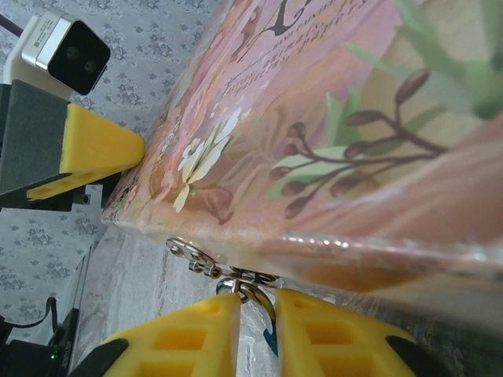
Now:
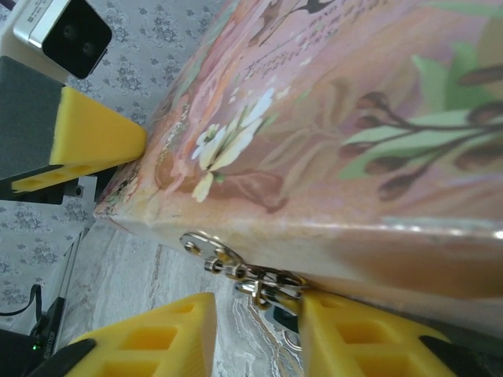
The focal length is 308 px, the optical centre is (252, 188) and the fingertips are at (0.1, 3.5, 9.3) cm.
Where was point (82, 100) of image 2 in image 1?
[86, 115]
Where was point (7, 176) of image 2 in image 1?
[22, 185]
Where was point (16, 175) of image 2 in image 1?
[30, 184]
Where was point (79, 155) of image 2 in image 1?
[85, 163]
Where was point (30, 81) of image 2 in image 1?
[39, 100]
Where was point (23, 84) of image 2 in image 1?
[33, 103]
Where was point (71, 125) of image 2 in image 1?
[77, 138]
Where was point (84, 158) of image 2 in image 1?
[89, 166]
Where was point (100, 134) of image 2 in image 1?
[103, 145]
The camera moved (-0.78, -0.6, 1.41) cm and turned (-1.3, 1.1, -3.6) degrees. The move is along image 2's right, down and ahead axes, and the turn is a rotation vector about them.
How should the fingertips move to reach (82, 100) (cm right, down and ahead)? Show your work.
In image 1: (86, 115)
Lens distortion: small
Corrected for the turn = (86, 115) rotated by (1.3, -1.1, 3.6) degrees = (82, 96)
Shift in y = 96 - 100 = -4 px, too small to triangulate
Estimated depth ≈ 13.1 cm
Right of the camera = (x - centre x) × depth / focal length = (82 - 252) × 13.1 / 308 = -7.2 cm
Down from the camera = (y - centre y) × depth / focal length = (100 - 188) × 13.1 / 308 = -3.7 cm
From the fingertips = (right, down, depth) - fingertips = (-7.2, -3.7, 13.1) - (0.1, 3.5, 9.3) = (-7.3, -7.2, 3.8) cm
Is that point where the fingertips would close? no
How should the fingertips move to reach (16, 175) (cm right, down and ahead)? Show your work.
In image 1: (30, 184)
Lens distortion: small, but there's too little parallax to triangulate reliably
Estimated depth ≈ 12.5 cm
Right of the camera = (x - centre x) × depth / focal length = (16 - 252) × 12.5 / 308 = -9.6 cm
Down from the camera = (y - centre y) × depth / focal length = (175 - 188) × 12.5 / 308 = -0.5 cm
From the fingertips = (right, down, depth) - fingertips = (-9.6, -0.5, 12.5) - (0.1, 3.5, 9.3) = (-9.7, -4.0, 3.2) cm
Is that point where the fingertips would close? no
